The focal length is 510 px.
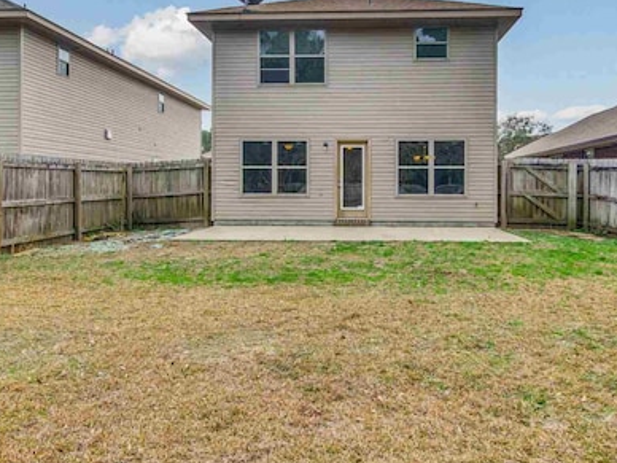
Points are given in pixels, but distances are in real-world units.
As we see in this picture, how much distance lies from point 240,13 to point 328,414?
11.6 meters

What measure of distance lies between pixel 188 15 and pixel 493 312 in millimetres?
10736

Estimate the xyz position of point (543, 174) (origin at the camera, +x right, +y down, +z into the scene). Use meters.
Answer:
(6.03, -1.47, 12.52)

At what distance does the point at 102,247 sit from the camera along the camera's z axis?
967 centimetres

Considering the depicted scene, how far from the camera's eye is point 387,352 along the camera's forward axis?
145 inches

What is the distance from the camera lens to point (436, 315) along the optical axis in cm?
462

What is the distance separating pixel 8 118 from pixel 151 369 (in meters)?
11.6

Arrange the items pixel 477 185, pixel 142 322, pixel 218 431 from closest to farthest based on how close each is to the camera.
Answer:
1. pixel 218 431
2. pixel 142 322
3. pixel 477 185

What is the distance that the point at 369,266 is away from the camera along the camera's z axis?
7.19 meters

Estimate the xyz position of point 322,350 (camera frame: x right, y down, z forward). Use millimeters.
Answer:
(111, 885, 3760)

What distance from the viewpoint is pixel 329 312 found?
4.81 metres

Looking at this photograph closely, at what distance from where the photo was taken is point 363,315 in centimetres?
467

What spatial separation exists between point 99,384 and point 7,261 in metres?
5.83

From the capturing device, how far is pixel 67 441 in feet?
8.28

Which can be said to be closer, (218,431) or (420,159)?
(218,431)

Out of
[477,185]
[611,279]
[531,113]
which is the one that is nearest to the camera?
[611,279]

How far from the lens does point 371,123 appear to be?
40.9 ft

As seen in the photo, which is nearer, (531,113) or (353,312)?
(353,312)

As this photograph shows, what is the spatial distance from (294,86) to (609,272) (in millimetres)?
8594

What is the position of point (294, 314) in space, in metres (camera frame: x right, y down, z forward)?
(-0.11, 0.78, 4.79)

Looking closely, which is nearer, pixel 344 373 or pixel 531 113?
pixel 344 373

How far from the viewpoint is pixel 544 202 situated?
41.2 ft

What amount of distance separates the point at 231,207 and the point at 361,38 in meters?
5.32
